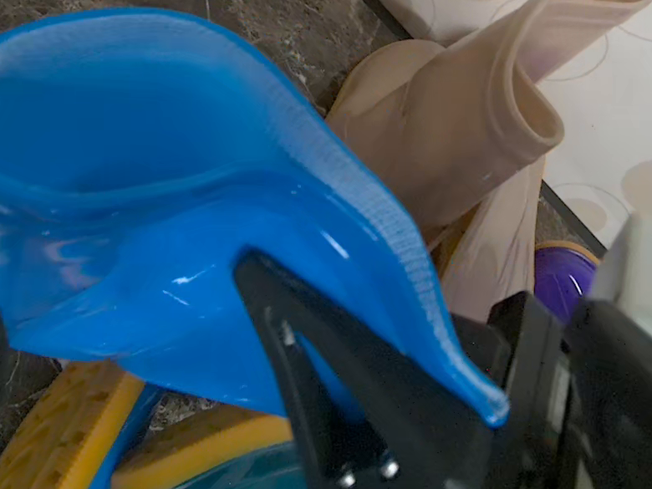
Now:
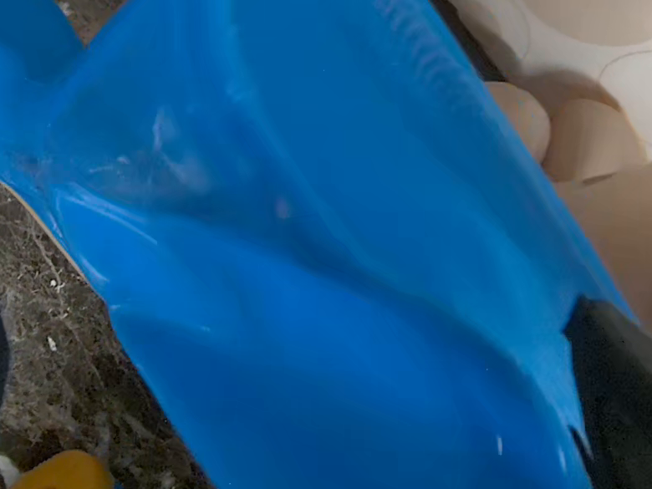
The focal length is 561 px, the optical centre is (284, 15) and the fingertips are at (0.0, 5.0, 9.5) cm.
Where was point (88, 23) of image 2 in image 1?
[94, 3]
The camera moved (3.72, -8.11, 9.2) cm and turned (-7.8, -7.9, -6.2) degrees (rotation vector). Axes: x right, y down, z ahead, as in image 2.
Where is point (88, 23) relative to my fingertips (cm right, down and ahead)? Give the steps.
Same point in image 1: (94, 3)
Lens distortion: small
Corrected for the turn = (94, 3) rotated by (7.8, 7.9, 6.2) degrees = (181, -88)
Shift in y = -88 - 23 = -111 px
Pixels from centre = -88 - 15 = -103 px
Depth = (focal length · move down - pixels from centre · move ahead) / shift = (561 · (-8.11) - (-103) · 9.2) / (-111) = (-4549.71 - (-947.6)) / (-111) = -3602.11 / (-111) = 32.5 cm
Right of the camera = (x - centre x) · depth / focal length = (88 - 284) · 32.5 / 561 = -11.4 cm
Down from the camera = (y - centre y) · depth / focal length = (23 - 15) · 32.5 / 561 = 0.5 cm
From the fingertips = (right, down, depth) - fingertips = (-11.4, 0.5, 32.5) - (0.0, 5.0, 9.5) = (-11.4, -4.5, 23.0) cm
Between the fingers? no
